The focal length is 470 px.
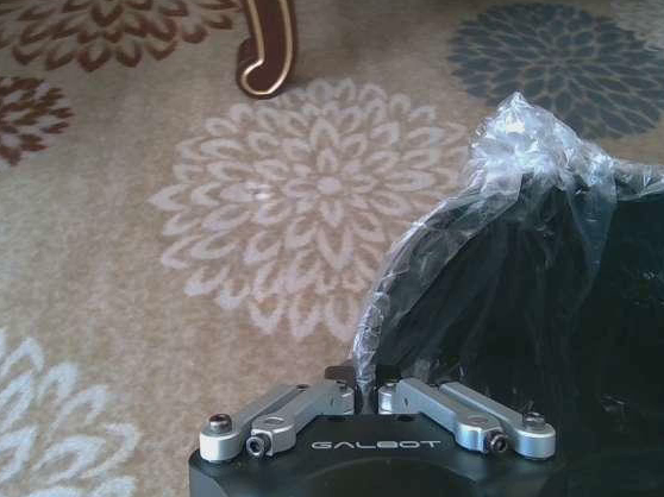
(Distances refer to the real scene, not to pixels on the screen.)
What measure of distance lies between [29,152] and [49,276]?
222mm

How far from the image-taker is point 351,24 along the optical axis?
0.849 m

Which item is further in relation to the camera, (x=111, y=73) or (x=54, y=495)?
(x=111, y=73)

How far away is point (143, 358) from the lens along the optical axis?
1.600 ft

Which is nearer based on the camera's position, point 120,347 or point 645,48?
point 120,347

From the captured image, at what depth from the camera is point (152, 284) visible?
0.539 m

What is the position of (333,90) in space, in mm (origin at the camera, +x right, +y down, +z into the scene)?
(3, -246, 742)

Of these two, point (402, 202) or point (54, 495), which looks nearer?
point (54, 495)

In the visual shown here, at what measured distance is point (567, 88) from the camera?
2.479 ft

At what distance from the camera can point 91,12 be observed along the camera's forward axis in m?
0.860

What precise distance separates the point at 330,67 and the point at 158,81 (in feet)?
0.899

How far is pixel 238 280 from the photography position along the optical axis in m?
0.544

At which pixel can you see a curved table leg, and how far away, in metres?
(267, 33), 0.652 metres

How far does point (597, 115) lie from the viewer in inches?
28.29

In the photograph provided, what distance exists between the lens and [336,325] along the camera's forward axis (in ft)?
1.683

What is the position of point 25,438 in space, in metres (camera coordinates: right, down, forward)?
(-0.293, 0.182, 0.440)

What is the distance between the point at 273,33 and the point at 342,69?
0.155 m

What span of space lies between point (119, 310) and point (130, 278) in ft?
0.137
